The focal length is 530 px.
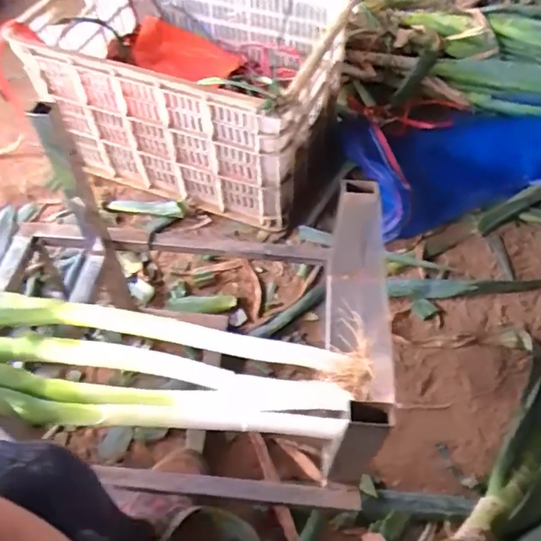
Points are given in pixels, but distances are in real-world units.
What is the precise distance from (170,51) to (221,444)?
753 mm

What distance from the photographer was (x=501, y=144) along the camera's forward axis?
1029mm

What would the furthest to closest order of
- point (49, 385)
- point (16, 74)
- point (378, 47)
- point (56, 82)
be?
point (378, 47) → point (16, 74) → point (56, 82) → point (49, 385)

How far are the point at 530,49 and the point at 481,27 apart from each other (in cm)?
11.5

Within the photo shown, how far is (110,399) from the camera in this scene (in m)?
0.595

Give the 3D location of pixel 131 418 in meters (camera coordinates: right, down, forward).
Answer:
(-0.151, 0.160, 0.589)

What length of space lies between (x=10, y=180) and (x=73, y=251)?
26.3 cm

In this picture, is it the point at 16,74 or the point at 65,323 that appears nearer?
the point at 65,323

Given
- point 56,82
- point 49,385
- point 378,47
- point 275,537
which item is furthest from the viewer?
point 378,47

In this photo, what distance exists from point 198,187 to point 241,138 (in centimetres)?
18.3

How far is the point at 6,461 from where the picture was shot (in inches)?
13.96

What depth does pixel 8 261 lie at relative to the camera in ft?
2.458

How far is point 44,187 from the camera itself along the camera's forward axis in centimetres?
109.6

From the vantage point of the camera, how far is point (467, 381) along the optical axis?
817 millimetres

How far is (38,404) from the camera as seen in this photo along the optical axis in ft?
1.930

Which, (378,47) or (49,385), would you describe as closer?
(49,385)

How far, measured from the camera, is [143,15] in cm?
111.6

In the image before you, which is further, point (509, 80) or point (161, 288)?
point (509, 80)

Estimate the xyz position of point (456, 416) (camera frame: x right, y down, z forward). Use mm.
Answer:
(274, 213, 791)

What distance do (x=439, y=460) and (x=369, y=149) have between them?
53.4cm

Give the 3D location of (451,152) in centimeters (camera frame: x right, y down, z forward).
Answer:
(36.4, -23.7, 105.7)

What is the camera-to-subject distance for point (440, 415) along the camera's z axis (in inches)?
31.18

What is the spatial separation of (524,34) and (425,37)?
21.9 centimetres
